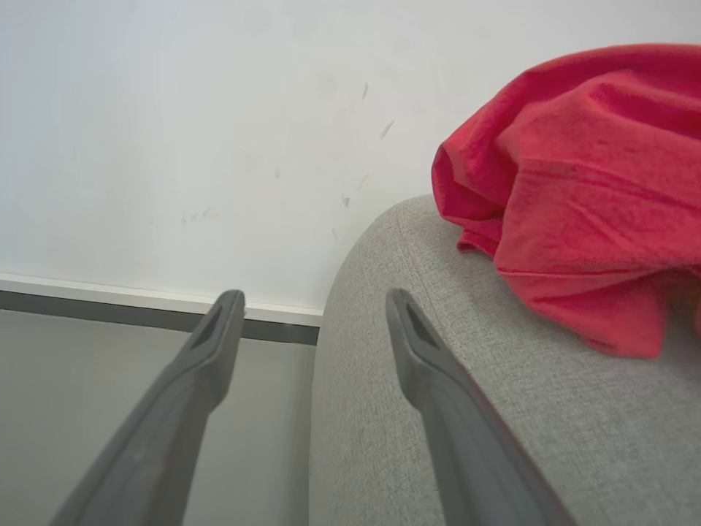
The camera sees the surface at (93, 432) at a depth of 38 centimeters.
Out of the sofa at (376, 409) and the surface at (220, 504), the one further from the camera is the surface at (220, 504).
From the sofa at (376, 409) to the surface at (93, 432) it is 40 centimeters.
The surface at (184, 320) is at a depth of 52 centimeters.
From the viewpoint of this photo, the surface at (379, 363) is 18 centimeters away.
Of the surface at (682, 310) and the surface at (350, 348), the more distant from the viewpoint is the surface at (350, 348).
The surface at (382, 367) sits 18 centimeters from the camera.
